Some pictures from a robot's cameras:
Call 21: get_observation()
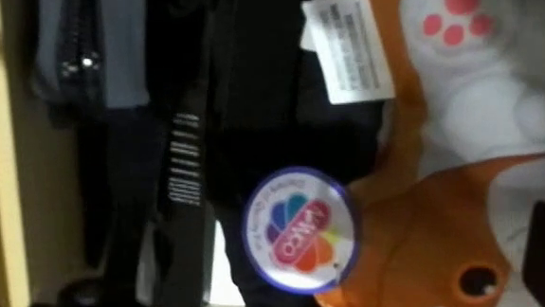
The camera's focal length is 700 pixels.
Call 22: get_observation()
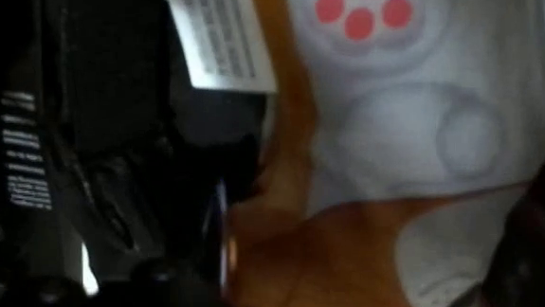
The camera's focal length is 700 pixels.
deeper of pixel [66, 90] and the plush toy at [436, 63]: pixel [66, 90]
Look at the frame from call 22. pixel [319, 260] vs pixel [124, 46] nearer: pixel [319, 260]
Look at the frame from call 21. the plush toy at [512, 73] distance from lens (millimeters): 183
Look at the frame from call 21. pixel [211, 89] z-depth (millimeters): 237
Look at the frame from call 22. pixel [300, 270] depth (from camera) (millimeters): 143
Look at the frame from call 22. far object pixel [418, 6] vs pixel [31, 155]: pixel [31, 155]
